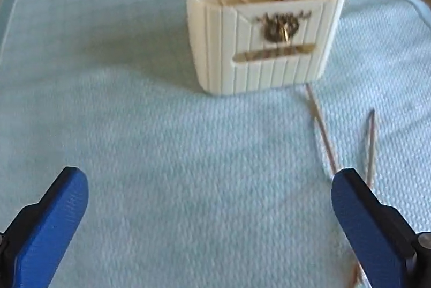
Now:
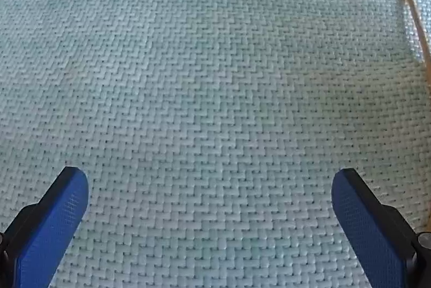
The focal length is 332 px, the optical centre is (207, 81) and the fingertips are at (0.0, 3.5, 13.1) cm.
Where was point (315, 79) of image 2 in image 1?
[250, 220]
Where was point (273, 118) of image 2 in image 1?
[226, 258]
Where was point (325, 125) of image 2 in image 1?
[263, 251]
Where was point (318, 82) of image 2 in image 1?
[253, 221]
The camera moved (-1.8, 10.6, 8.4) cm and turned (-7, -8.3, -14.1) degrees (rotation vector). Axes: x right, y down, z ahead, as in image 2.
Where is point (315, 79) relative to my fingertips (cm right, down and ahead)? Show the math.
Match in image 1: (250, 220)
Lens distortion: too large to triangulate
Estimated depth ≈ 21.0 cm
Right of the camera ≈ 7.1 cm
Down from the camera ≈ -0.1 cm
Offset = (right, down, depth) - fingertips = (7.1, -0.1, 21.0) - (0.0, 3.5, 13.1) = (7.1, -3.6, 7.9) cm
Between the fingers? no
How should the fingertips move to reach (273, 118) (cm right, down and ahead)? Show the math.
Match in image 1: (226, 258)
Lens distortion: too large to triangulate
Estimated depth ≈ 19.3 cm
Right of the camera = (x - centre x) × depth / focal length = (273 - 207) × 19.3 / 332 = 3.8 cm
Down from the camera = (y - centre y) × depth / focal length = (118 - 81) × 19.3 / 332 = 2.2 cm
Offset = (right, down, depth) - fingertips = (3.8, 2.2, 19.3) - (0.0, 3.5, 13.1) = (3.8, -1.3, 6.2) cm
Between the fingers? no
